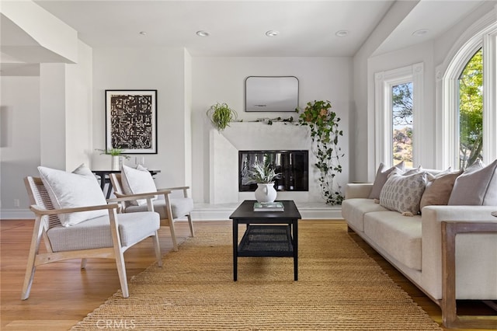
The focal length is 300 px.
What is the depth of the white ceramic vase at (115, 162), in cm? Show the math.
Endpoints: (116, 155), (115, 171)
Real size: about 23.3 cm
Apparent size = sqrt((116 - 115)^2 + (171 - 155)^2) = 16 px
Depth = focal length * real size / apparent size = 300 * 23.3 / 16 = 436.9 cm
